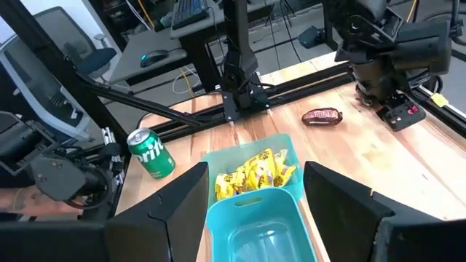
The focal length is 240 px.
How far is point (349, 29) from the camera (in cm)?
36.0
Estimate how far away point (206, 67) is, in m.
1.02
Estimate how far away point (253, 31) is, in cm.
343.4
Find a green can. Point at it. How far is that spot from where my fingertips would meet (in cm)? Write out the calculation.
Where the fingertips would meet: at (260, 171), depth ≈ 10.9 cm
Green can: at (151, 153), depth ≈ 51.7 cm
Ahead = object depth - fingertip depth = 51.7 - 10.9 = 40.8 cm
Right of the fingertips ≈ -20.0 cm
Down from the fingertips ≈ 3.2 cm
Straight-line distance = sqrt(ahead^2 + right^2 + down^2) = sqrt(40.8^2 + (-20.0)^2 + 3.2^2) = 45.6 cm
